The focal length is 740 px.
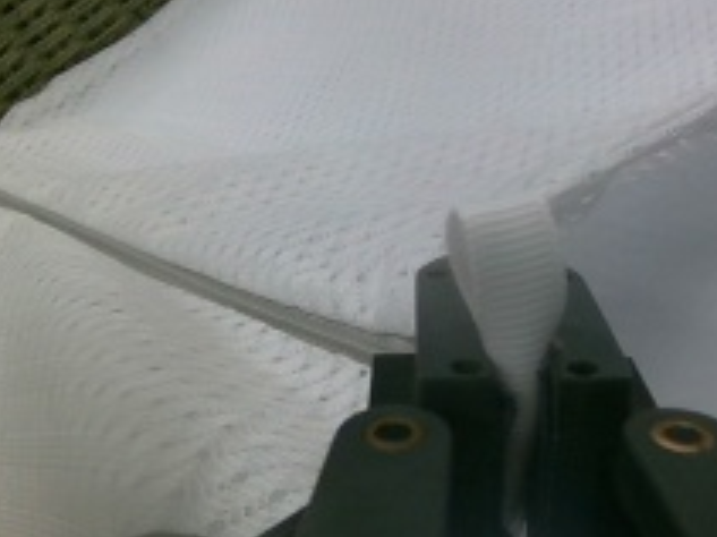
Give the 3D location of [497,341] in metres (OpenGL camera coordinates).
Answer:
(0.017, -0.009, -0.090)

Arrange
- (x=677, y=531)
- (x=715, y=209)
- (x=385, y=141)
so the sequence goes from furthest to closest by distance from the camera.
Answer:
(x=385, y=141) > (x=715, y=209) > (x=677, y=531)

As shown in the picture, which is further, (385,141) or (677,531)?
(385,141)

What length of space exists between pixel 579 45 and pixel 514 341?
0.220 meters

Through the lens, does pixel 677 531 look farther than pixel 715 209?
No

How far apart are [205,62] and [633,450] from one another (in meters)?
0.355

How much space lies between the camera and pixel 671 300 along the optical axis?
0.645ft

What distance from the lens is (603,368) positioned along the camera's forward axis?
7.9 centimetres

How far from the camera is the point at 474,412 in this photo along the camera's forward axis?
8.0cm

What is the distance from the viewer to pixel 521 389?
0.291ft

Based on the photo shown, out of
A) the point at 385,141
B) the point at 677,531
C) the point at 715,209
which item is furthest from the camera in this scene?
the point at 385,141

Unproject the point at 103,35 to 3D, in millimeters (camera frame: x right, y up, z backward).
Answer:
(-141, 130, -426)

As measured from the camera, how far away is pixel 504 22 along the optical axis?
12.04 inches

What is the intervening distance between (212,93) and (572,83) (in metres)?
0.176

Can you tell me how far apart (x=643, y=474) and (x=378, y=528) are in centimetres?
2.5

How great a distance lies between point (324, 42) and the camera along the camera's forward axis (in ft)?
1.156

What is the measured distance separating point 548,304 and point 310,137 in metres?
0.226

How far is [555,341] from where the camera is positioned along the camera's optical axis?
8.6 cm

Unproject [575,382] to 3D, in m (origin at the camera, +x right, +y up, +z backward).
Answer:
(0.023, -0.012, -0.077)

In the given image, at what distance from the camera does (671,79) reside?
0.245 m

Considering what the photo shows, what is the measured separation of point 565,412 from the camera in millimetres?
78

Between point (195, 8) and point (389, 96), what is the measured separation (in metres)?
0.187
